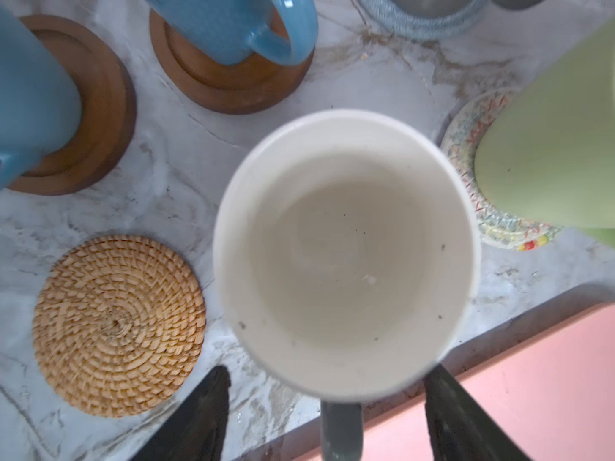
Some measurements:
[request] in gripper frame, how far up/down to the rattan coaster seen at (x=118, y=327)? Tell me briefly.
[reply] It's 43 millimetres down in the gripper's frame.
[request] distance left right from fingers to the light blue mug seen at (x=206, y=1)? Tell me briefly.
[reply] Around 49 millimetres to the left.
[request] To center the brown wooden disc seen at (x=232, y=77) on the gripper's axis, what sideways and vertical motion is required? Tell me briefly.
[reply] Go 58 millimetres to the left and 81 millimetres up.
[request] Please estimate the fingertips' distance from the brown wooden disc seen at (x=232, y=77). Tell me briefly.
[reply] Around 165 millimetres, I'd say.
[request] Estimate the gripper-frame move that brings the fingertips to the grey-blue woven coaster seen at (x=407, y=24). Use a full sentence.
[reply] Move the gripper 54 millimetres to the right, 110 millimetres up and 159 millimetres forward.
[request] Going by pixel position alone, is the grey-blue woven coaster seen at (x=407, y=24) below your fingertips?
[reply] No.
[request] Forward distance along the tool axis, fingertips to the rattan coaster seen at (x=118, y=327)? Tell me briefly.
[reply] Approximately 61 millimetres.
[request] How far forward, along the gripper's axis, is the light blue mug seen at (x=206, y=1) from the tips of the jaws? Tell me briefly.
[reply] Roughly 78 millimetres ahead of the tips.
